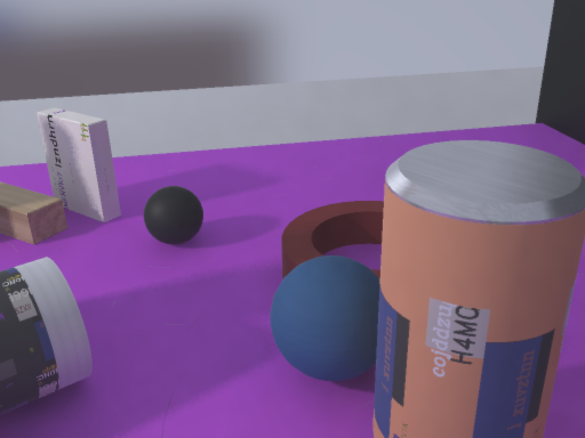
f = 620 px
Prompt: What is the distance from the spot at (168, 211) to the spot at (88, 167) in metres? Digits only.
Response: 0.08

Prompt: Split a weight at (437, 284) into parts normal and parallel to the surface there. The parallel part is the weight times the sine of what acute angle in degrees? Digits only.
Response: 90

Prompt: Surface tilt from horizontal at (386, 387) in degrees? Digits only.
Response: 90

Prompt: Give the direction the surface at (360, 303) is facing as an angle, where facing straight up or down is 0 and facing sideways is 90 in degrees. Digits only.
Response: 49

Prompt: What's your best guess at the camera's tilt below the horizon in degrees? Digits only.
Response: 26

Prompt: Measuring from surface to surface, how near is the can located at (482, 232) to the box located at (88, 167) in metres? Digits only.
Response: 0.26

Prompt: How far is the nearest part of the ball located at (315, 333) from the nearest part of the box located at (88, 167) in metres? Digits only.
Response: 0.20

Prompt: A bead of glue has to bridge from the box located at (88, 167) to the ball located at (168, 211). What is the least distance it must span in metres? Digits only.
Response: 0.05

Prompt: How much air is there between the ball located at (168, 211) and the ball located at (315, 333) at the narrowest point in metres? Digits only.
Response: 0.12

